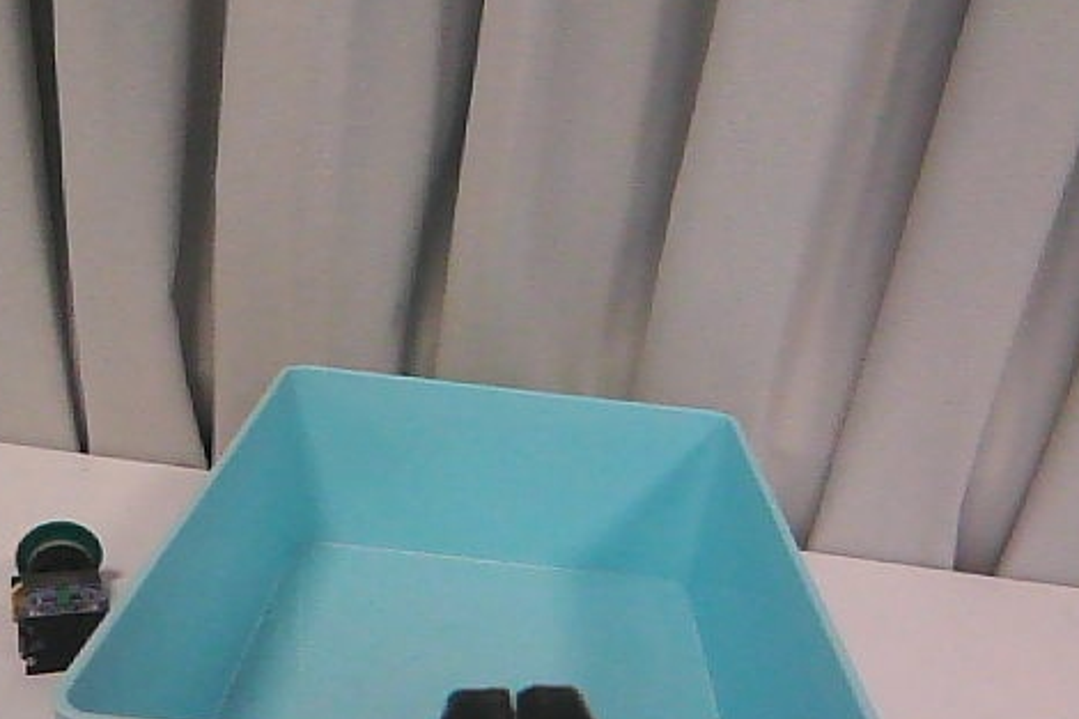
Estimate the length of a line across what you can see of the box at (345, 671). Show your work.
Physical size ≈ 24.3 cm
Edges: (66, 680), (844, 657)
Apparent size = √((844 − 66)² + (680 − 657)²) = 778 px
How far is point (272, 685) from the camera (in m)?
0.493
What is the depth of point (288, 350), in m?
0.660
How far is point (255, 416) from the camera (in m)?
0.506
